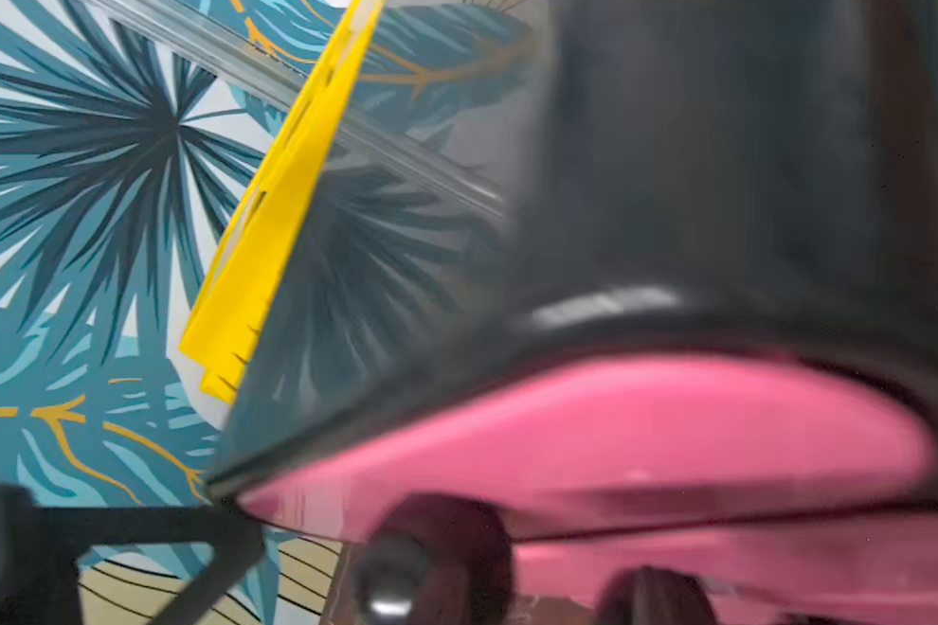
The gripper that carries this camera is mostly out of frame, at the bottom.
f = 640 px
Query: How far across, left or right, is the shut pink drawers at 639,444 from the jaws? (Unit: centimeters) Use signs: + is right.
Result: +1.1
